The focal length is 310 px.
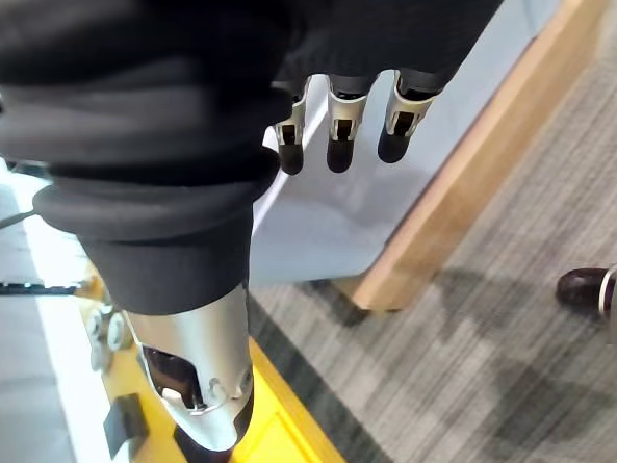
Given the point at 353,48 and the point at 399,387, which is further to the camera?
the point at 399,387

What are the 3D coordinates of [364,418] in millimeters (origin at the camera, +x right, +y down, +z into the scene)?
(115, 384, 640)

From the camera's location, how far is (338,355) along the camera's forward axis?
27.54 inches

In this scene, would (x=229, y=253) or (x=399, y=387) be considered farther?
(x=399, y=387)

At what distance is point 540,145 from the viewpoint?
0.55m

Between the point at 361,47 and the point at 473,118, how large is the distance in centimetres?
49.7

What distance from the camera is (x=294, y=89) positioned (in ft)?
0.33

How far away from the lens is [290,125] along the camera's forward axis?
13.7 cm

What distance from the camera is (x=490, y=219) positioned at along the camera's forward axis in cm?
56.8

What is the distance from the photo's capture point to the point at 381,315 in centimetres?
65.6

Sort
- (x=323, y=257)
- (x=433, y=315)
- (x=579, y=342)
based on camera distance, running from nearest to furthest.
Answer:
(x=323, y=257) < (x=579, y=342) < (x=433, y=315)

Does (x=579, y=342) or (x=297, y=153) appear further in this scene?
(x=579, y=342)

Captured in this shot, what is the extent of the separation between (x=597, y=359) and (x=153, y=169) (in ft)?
2.08

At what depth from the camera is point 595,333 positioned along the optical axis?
1.536 feet

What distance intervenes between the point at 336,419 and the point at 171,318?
729mm

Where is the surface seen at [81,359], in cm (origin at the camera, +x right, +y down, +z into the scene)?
(-74.7, 42.2, 98.3)

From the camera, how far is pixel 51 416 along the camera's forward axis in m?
0.89

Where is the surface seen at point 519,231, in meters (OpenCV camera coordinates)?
(0.353, 0.000, 0.543)

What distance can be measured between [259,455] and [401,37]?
1.936 feet

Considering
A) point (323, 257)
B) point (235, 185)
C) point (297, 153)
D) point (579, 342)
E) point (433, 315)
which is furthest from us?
point (433, 315)

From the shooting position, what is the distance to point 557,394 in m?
0.48

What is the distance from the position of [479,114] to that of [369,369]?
50.8cm

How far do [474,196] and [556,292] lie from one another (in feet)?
0.64
